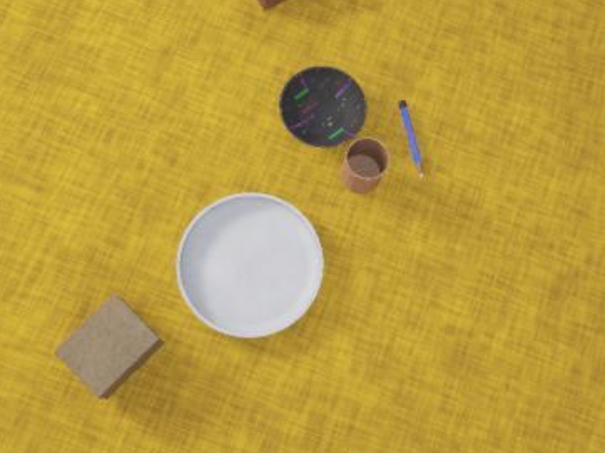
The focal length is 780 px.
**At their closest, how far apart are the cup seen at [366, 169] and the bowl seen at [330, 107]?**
13 mm.

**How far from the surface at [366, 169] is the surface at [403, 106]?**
104 mm.

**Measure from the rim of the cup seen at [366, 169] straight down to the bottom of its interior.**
64 mm.

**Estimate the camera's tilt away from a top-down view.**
13 degrees.

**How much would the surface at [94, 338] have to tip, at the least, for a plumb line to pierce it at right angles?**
0 degrees.

